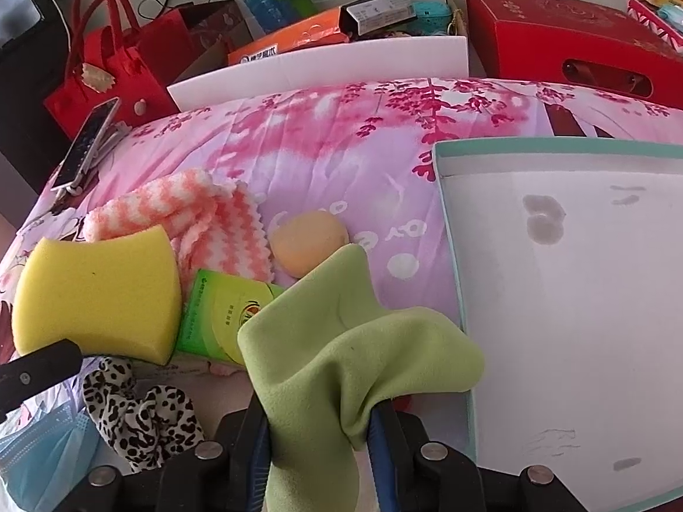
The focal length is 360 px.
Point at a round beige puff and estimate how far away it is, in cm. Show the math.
Location: (308, 237)
Edge pixels: (277, 261), (336, 217)
Size in pixels = √((336 − 277)² + (261 − 217)²) = 74 px
True size ≈ 4.7 cm
Distance = focal length × true size / size in pixels = 360 × 4.7 / 74 = 22.9 cm
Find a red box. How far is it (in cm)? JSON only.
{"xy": [525, 34], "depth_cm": 29.9}
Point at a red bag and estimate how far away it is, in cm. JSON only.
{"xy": [130, 55], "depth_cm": 39.7}
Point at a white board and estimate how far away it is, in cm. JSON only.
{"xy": [580, 387], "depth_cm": 14.1}
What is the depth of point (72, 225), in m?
0.357
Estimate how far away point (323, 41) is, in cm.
34.7
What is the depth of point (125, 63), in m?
0.419
